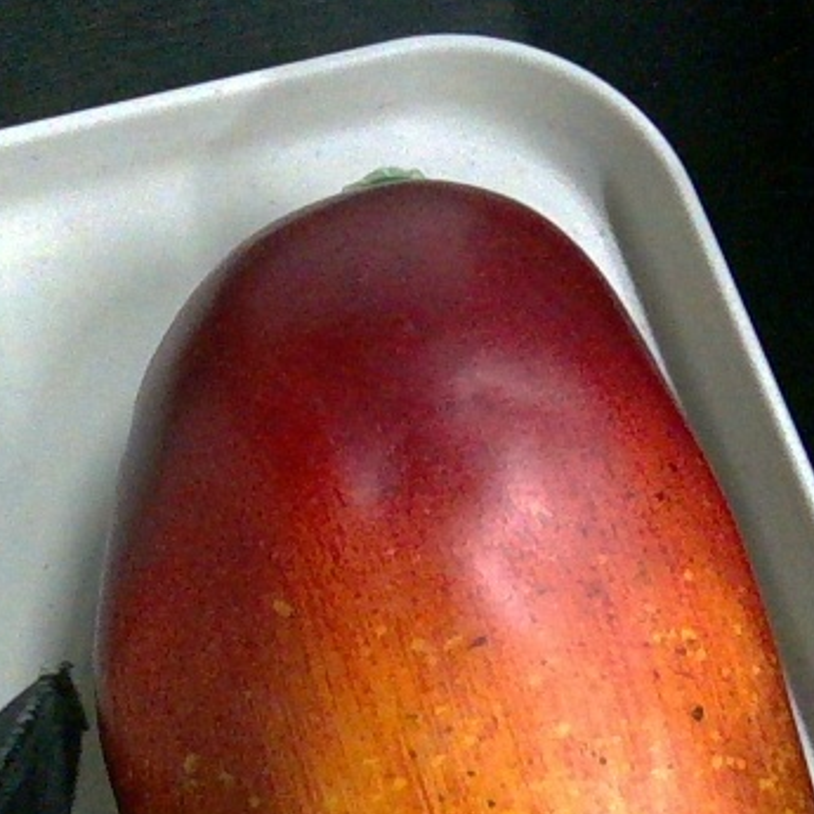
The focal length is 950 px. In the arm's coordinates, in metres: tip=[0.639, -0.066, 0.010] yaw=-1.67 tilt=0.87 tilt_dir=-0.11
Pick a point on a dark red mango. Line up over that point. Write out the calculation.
Dark red mango: at (463, 664)
Where the gripper would land: (449, 679)
Error right in the picture ≈ -0.001 m
Error up in the picture ≈ -0.002 m
Picture right, in the arm's axes = (cos(yaw), sin(yaw)) = (cos(-1.67), sin(-1.67)) = (-0.099, -0.995)
Picture up, in the arm's axes = (-sin(yaw), cos(yaw)) = (0.995, -0.099)
Move = error right * picture right + error up * picture up = -0.001 * (-0.099, -0.995) + (-0.002) * (0.995, -0.099) = (-0.002, 0.001) m
Target = tip + move = (0.639, -0.066) + (-0.002, 0.001) = (0.637, -0.065) m
Length of the move = sqrt((-0.002)^2 + 0.001^2) = 0.002 m
Lined up to begin with (within 0.02 m)? 0.002 < 0.02, so yes
